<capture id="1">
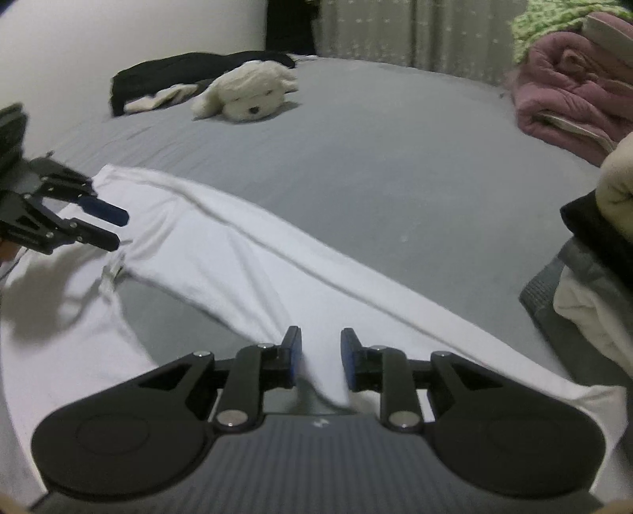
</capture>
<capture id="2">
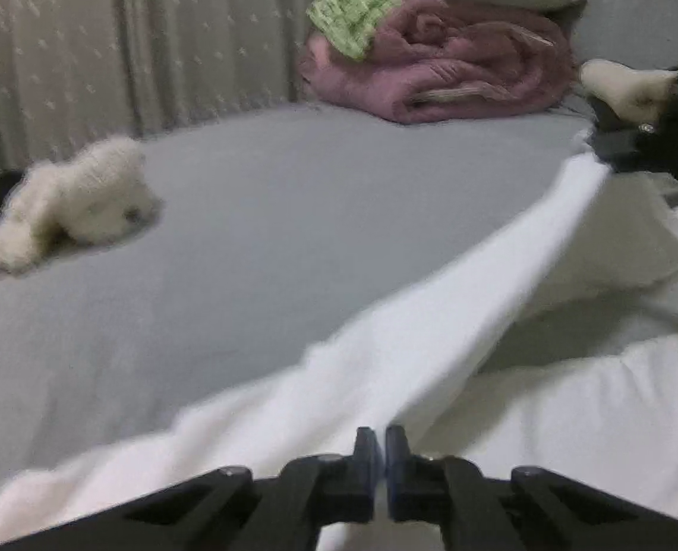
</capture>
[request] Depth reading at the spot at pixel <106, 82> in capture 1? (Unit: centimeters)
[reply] 115 centimetres
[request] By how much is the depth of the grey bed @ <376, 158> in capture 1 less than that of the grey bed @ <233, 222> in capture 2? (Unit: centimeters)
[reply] 11 centimetres
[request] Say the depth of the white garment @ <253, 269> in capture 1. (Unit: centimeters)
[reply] 23 centimetres
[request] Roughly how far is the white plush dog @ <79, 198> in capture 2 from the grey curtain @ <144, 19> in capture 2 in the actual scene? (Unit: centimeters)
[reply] 196 centimetres
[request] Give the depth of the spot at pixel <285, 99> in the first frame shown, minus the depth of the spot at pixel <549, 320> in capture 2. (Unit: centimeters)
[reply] 36 centimetres
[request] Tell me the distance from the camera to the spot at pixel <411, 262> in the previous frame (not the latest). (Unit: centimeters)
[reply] 24 centimetres
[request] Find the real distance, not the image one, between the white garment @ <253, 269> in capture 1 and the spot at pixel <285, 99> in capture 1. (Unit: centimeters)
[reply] 57 centimetres
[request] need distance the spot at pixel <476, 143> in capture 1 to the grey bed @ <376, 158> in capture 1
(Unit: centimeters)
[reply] 21 centimetres
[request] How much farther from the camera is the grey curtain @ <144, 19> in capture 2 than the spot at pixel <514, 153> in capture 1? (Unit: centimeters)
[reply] 142 centimetres
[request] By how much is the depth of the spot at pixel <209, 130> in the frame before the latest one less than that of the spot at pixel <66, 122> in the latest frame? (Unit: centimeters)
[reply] 143 centimetres
